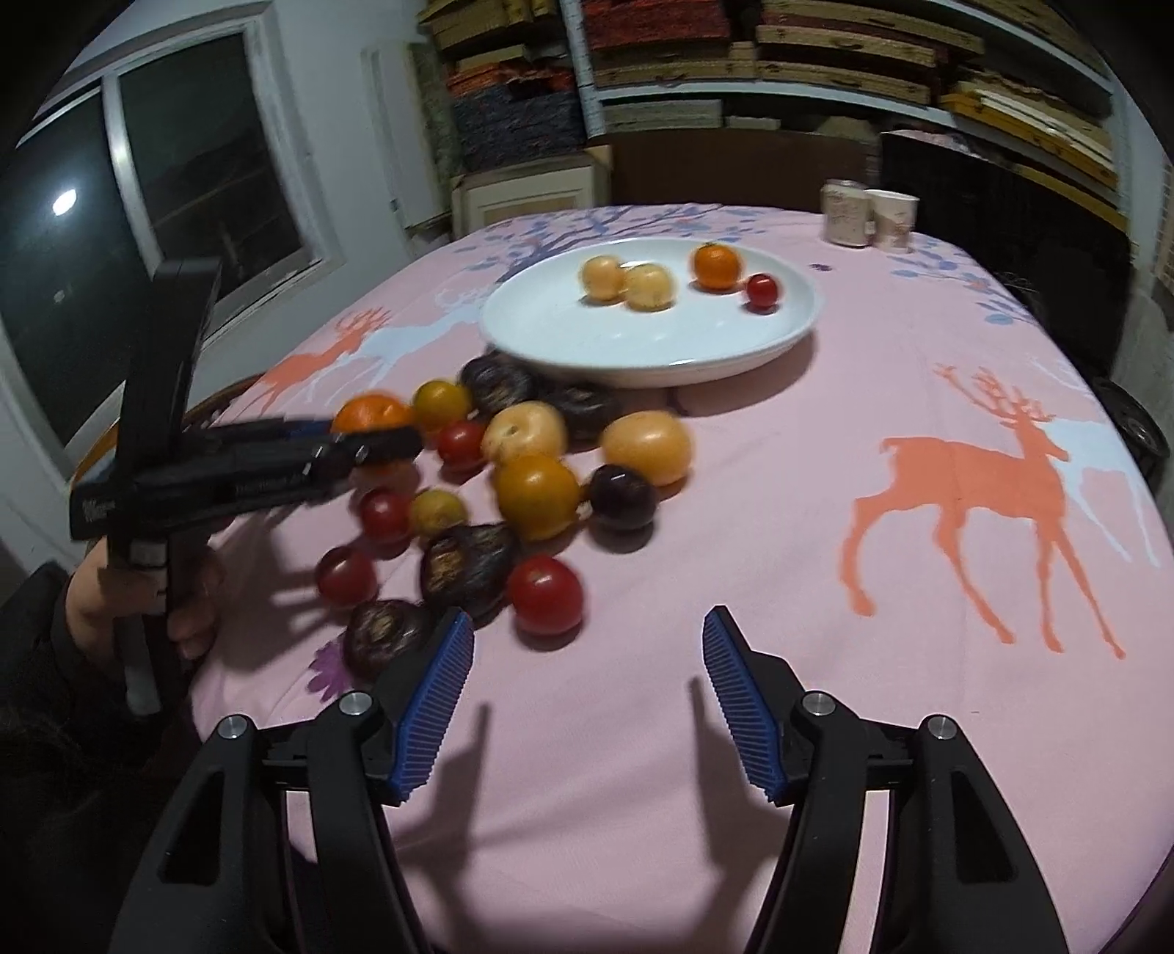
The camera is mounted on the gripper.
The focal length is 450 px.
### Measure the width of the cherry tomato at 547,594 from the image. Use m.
Approximately 0.027 m

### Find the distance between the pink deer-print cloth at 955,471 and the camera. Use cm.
Approximately 18.6 cm

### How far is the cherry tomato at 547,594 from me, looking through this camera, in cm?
Approximately 15.4 cm

